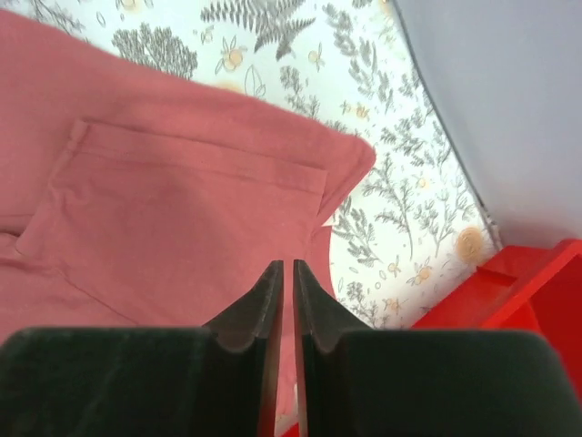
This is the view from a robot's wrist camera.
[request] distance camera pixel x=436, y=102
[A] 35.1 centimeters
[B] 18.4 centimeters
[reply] [A] 35.1 centimeters
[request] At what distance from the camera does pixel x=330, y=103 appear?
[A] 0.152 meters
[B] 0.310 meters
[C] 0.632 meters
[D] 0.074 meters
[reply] [B] 0.310 meters
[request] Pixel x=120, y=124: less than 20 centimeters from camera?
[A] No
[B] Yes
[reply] [A] No
